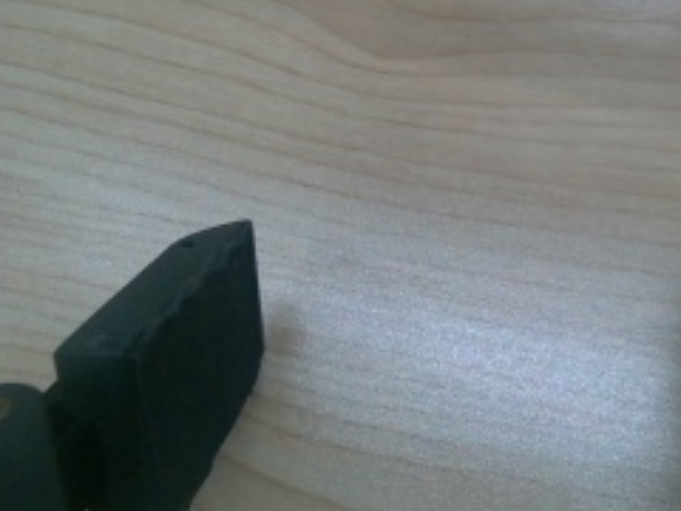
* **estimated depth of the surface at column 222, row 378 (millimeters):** 83
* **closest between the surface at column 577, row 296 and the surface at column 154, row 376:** surface at column 154, row 376
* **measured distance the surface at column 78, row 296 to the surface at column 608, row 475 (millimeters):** 96
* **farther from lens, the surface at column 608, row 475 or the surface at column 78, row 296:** surface at column 78, row 296
